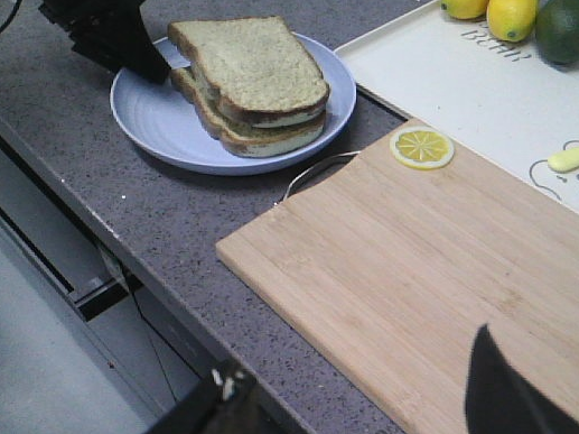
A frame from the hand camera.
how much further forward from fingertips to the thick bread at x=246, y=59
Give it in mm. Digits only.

431

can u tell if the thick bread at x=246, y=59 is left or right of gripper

left

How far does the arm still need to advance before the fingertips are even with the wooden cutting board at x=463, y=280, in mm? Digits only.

273

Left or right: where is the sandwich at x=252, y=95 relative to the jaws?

left

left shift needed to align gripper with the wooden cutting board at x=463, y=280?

No

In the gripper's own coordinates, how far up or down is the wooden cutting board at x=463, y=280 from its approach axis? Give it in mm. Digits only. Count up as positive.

-96

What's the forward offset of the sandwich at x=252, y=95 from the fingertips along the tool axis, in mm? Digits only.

392

